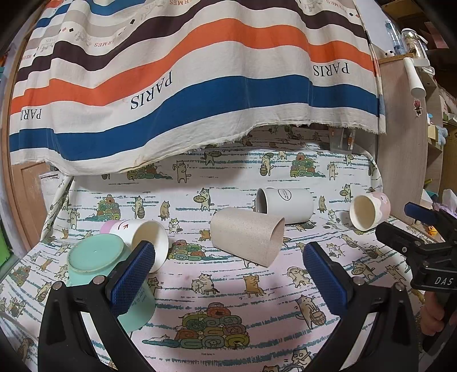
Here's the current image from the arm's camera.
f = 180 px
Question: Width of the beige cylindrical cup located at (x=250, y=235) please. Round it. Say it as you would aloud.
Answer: seven centimetres

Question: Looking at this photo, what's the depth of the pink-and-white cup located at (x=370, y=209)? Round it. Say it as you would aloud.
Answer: twenty-nine centimetres

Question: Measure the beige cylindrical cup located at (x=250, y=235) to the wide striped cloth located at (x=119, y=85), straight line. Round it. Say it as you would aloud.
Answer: forty-one centimetres

